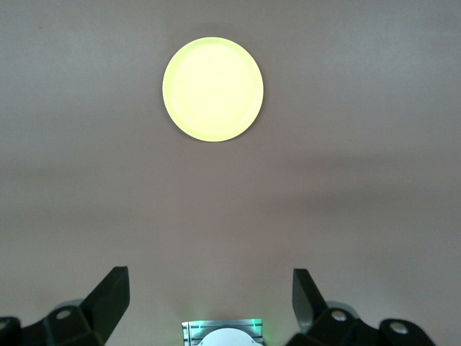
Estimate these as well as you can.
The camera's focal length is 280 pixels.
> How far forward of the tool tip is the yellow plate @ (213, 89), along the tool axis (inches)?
15.1
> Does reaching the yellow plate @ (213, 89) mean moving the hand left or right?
left
